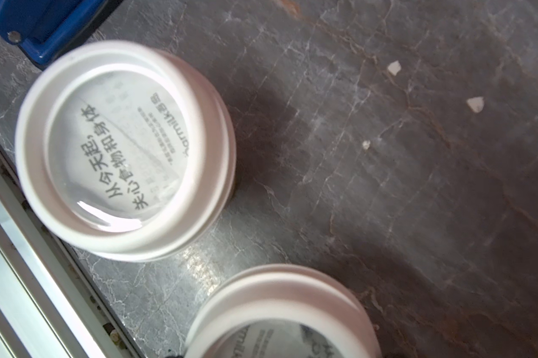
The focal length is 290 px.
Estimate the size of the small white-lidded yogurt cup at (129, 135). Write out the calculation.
Real span ~ 6.3 cm
Edge pixels: (93, 253), (156, 50)
Span in pixels = sqrt((156 - 93)**2 + (253 - 50)**2) = 213 px
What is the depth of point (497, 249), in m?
0.157
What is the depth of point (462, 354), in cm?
15.7
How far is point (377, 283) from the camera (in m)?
0.161
